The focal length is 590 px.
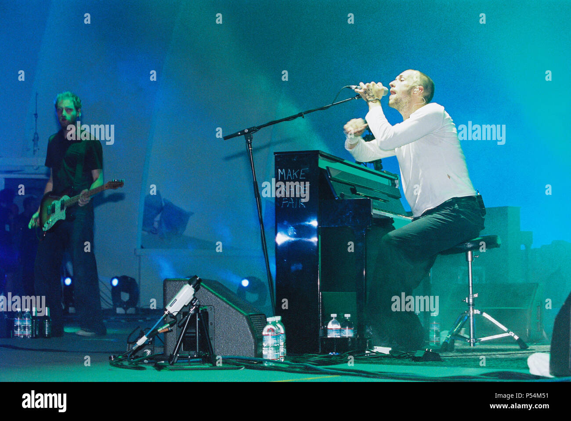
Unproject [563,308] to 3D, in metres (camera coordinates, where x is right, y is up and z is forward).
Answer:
(1.09, -0.38, 2.30)

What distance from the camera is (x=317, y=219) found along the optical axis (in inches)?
145

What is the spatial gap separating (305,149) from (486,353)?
4288 millimetres

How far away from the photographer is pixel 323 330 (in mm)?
3633

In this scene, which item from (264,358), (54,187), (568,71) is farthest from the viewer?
(568,71)

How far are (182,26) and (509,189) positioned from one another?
4.40 metres

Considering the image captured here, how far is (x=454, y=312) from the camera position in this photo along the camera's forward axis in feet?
16.6

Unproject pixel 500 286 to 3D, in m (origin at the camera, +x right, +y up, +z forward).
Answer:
(1.80, -0.63, 4.91)

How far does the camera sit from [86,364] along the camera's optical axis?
3115mm

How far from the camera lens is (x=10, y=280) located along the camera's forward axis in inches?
209

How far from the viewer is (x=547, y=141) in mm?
6160

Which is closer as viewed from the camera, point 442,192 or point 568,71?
point 442,192

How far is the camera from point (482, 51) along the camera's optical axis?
252 inches

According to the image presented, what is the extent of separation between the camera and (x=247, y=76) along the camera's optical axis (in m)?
7.56

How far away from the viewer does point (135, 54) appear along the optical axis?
746 cm

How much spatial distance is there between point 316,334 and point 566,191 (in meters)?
3.75

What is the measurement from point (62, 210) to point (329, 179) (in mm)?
2504

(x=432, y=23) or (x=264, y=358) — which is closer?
(x=264, y=358)

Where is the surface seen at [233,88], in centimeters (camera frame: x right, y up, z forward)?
(-68, 158, 762)

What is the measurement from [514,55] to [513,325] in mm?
3077

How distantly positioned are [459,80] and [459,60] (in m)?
0.21
